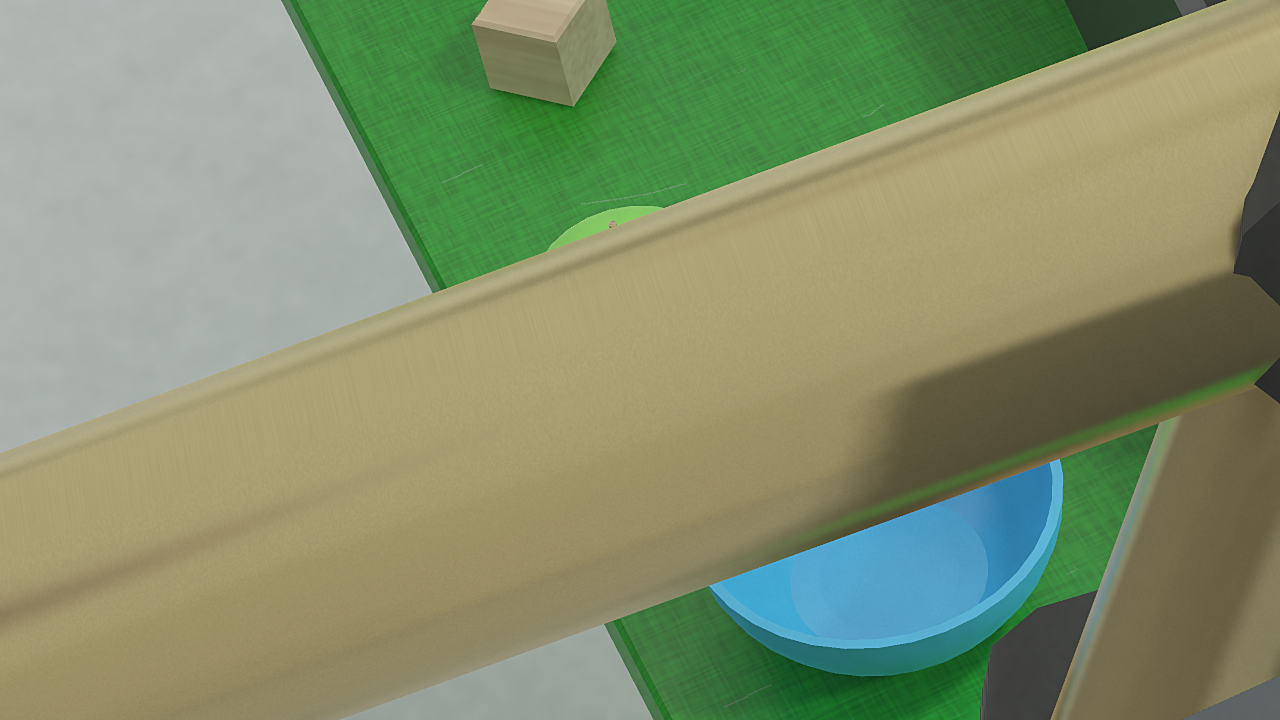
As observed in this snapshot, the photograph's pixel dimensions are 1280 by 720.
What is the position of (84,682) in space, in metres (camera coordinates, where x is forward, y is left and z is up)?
(0.511, 0.084, -0.049)

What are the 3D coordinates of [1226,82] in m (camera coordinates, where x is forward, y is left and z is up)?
(0.504, -0.087, 0.041)

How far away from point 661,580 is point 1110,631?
0.445 ft

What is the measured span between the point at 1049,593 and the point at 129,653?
0.520m

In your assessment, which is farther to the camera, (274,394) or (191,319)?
(191,319)

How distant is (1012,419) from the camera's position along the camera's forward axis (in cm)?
50.9

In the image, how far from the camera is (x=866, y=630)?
989 mm

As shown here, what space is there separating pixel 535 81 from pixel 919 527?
0.794 feet

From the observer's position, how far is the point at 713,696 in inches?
38.90

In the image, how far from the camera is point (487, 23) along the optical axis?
1152mm

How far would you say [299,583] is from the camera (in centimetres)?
50.8

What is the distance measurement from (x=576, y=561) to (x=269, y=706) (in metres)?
0.053

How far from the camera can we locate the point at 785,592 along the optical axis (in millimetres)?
1001

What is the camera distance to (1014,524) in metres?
0.994

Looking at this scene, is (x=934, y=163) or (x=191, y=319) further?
(x=191, y=319)

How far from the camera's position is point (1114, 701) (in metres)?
0.629

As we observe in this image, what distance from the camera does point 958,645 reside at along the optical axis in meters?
0.946

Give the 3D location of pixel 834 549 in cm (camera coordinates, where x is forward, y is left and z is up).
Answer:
(101.1, -5.8, -5.7)

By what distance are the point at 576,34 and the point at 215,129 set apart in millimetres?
1479

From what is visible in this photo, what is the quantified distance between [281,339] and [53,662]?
193.4cm
